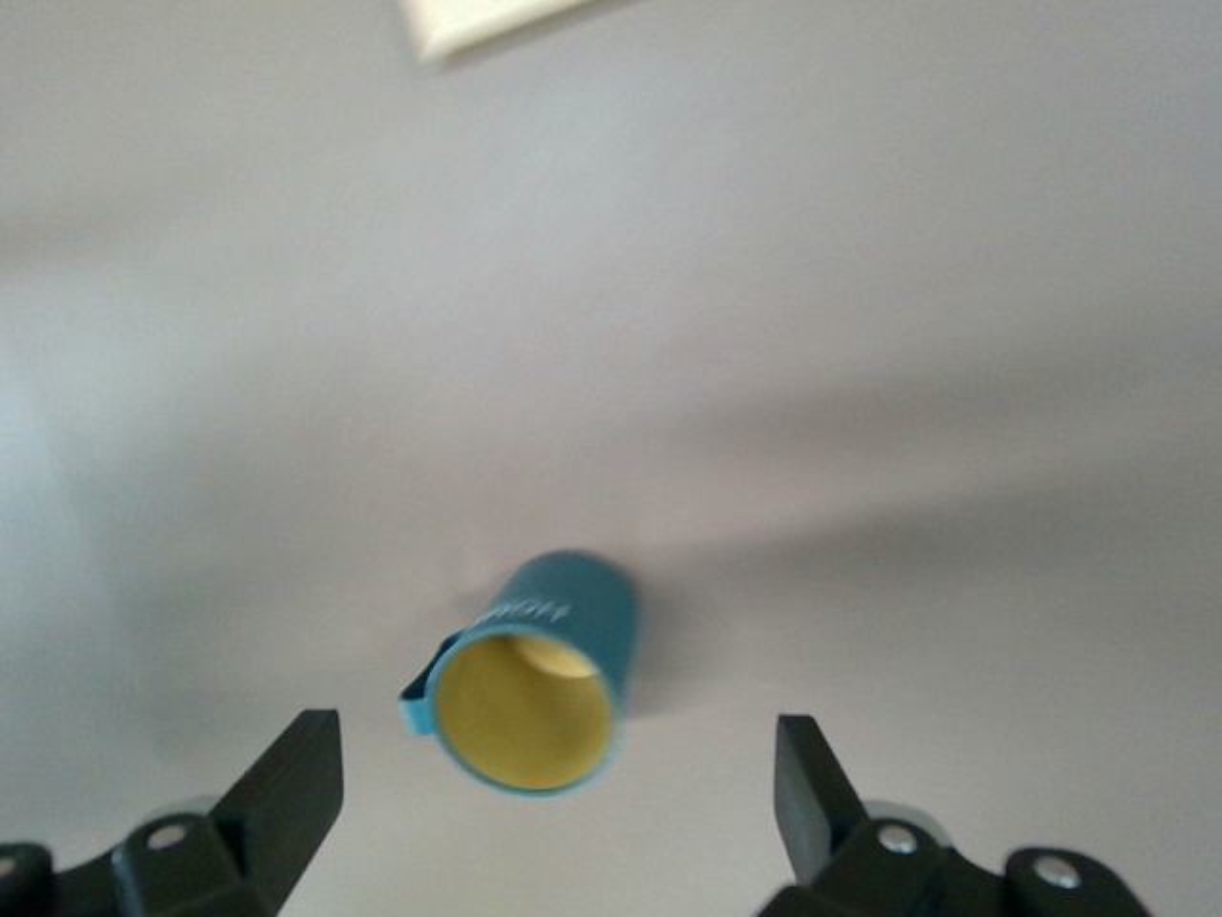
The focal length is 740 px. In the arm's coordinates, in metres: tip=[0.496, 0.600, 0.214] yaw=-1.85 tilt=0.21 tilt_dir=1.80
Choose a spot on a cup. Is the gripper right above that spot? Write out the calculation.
Cup: pixel (485, 682)
Spot straight below the gripper: (670, 484)
Gap right in the picture ≈ -0.077 m
Gap up in the picture ≈ -0.077 m
Picture right, in the arm's axes = (cos(yaw), sin(yaw)) = (cos(-1.85), sin(-1.85)) = (-0.276, -0.961)
Picture up, in the arm's axes = (-sin(yaw), cos(yaw)) = (0.961, -0.276)
Move = gap right × picture right + gap up × picture up = -0.077 × (-0.276, -0.961) + (-0.077) × (0.961, -0.276) = (-0.053, 0.095) m
Target = tip + move = (0.496, 0.600) + (-0.053, 0.095) = (0.443, 0.695) m
Length of the move = √((-0.053)² + 0.095²) = 0.109 m
Lined up (within 0.02 m)? 0.109 ≥ 0.02, so no
